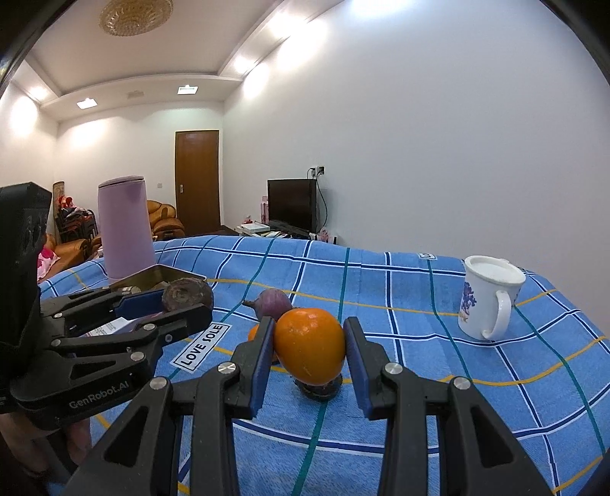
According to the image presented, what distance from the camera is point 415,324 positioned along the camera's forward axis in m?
0.291

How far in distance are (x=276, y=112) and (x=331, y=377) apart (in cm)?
278.4

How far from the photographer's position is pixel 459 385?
2.38 inches

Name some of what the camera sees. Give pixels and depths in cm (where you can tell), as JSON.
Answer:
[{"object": "small dark fruit", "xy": [320, 389]}, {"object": "short stem", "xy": [249, 303], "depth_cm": 29.3}]

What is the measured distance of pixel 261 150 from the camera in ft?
8.673

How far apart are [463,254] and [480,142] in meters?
0.609

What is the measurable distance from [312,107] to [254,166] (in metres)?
1.326

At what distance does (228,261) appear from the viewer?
0.439 meters

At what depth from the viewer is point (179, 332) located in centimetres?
11.8

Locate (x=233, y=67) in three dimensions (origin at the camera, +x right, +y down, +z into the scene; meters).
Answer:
(-1.130, -2.954, 2.490)

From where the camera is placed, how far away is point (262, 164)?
267.9 cm

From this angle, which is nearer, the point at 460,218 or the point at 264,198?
the point at 460,218

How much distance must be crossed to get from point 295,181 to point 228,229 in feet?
8.290

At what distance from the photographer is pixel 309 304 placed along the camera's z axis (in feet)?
1.147

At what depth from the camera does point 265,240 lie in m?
0.479

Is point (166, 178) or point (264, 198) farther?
point (166, 178)

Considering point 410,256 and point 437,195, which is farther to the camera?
point 437,195

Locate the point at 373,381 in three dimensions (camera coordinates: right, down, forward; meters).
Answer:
(0.022, 0.041, 0.071)
